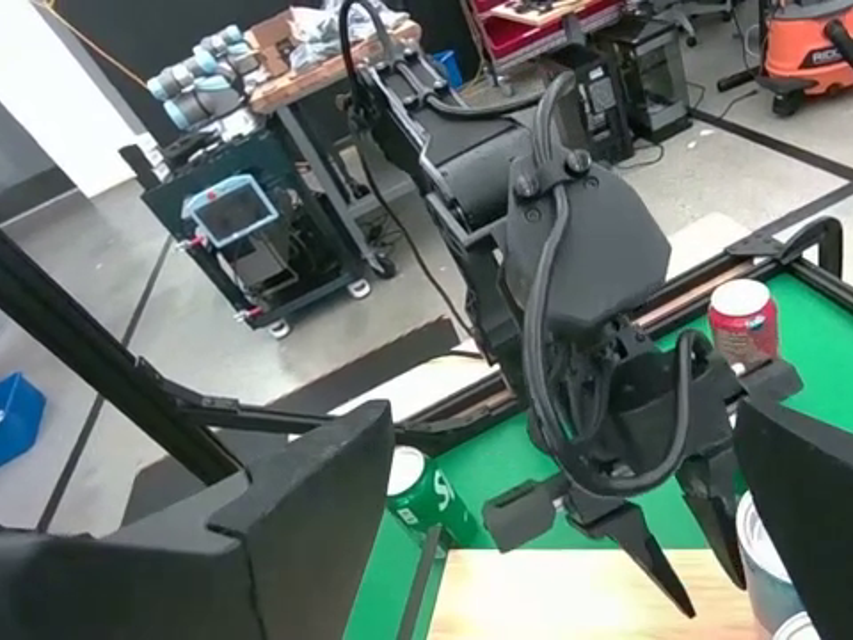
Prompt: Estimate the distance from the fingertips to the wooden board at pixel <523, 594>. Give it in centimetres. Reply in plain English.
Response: The separation between the fingertips and the wooden board at pixel <523, 594> measures 34.0 centimetres.

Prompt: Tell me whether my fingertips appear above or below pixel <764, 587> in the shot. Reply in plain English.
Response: In the shot, the fingertips are above pixel <764, 587>.

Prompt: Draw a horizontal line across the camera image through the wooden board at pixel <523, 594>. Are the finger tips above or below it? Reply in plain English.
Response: The finger tips appear above the wooden board at pixel <523, 594> in the camera image.

